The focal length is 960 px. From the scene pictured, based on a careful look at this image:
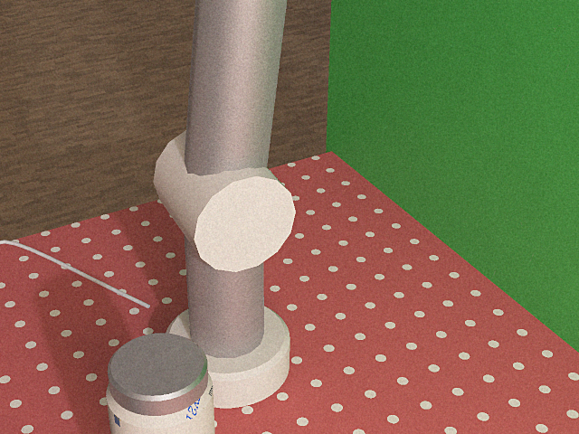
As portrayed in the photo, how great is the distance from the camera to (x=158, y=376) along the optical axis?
0.523m

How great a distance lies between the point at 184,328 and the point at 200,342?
3.2cm

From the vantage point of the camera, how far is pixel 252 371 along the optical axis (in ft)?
2.297

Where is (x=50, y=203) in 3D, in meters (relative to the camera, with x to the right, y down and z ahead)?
(-0.594, -0.033, 2.362)

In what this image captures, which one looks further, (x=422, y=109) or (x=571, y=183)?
(x=422, y=109)

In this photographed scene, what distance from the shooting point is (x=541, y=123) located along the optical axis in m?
0.739

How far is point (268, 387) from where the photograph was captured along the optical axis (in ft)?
2.346

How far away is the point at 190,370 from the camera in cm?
52.8

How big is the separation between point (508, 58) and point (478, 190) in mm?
129

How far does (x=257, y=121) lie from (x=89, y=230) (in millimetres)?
352

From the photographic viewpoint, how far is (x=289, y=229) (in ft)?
2.146

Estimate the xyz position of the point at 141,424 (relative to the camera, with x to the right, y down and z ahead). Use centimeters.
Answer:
(-8.1, 11.3, 51.9)

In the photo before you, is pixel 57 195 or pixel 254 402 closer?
pixel 254 402

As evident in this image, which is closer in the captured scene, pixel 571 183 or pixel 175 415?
pixel 175 415

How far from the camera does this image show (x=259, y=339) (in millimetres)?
719

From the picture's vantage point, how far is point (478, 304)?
823 millimetres

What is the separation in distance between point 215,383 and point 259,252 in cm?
11.2

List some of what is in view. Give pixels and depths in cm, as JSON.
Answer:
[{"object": "jar", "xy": [160, 387], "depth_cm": 51.6}]
